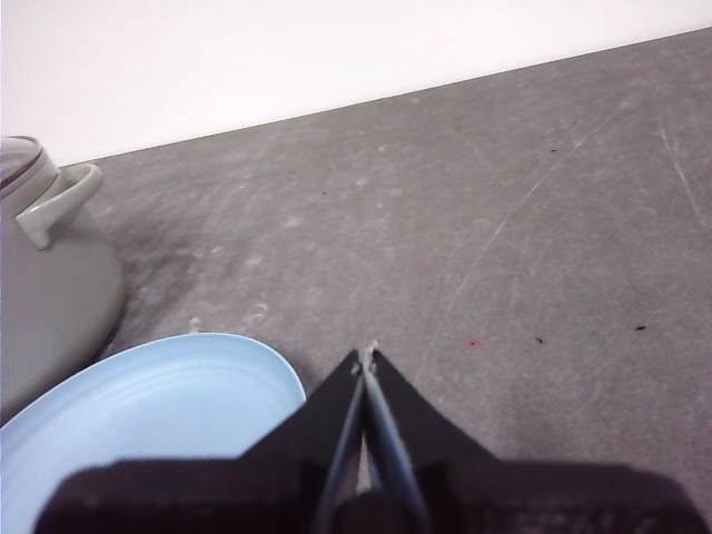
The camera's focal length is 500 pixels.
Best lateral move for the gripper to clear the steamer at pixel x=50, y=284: right.
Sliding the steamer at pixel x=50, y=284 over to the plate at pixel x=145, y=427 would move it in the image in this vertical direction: down.
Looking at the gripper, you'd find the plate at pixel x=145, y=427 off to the left in this shot.
